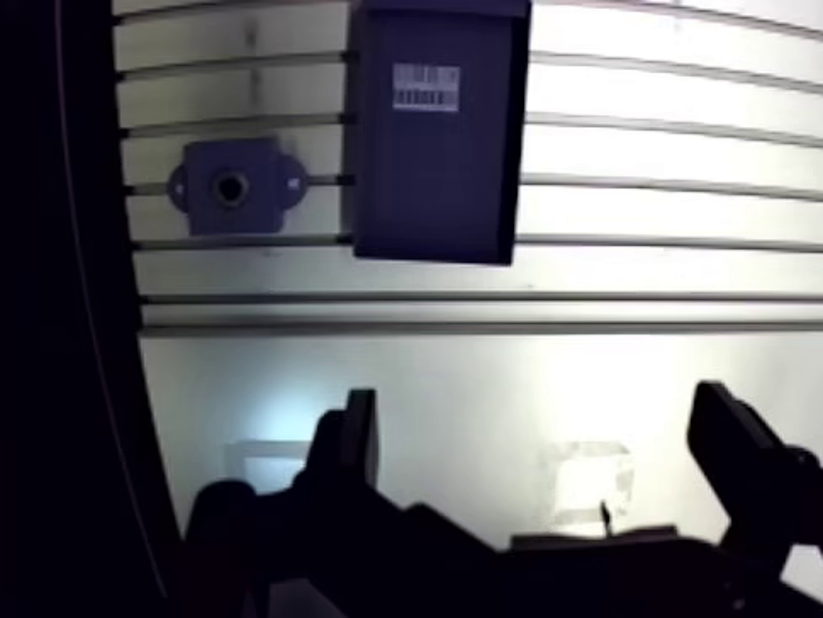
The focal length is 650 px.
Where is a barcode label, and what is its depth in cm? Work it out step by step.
Pixel: (428, 85)
Endpoints: (394, 88), (459, 88)
Span in pixels = 459 − 394 = 65 px
Physical span ≈ 5.0 cm
Depth = focal length × physical span ÷ span in pixels = 650 × 5.0 ÷ 65 = 50.0 cm
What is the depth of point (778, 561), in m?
0.089
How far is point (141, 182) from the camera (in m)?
0.510
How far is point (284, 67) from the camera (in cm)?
47.9
